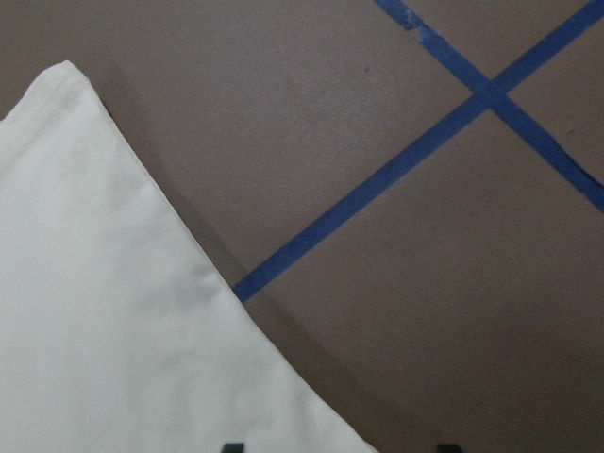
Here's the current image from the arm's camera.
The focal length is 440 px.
I want to know how far pixel x=431, y=113 is from the camera. 21.2 cm
Could you figure out which of pixel x=539, y=392 and pixel x=159, y=284 is farther away? pixel x=159, y=284
How much distance lies between pixel x=539, y=392 and pixel x=355, y=295, point to point? 8.3 cm
Find the distance between pixel x=207, y=332 and the camera. 20.0 cm
How far is pixel x=463, y=142 from pixel x=159, y=284? 16.2 cm
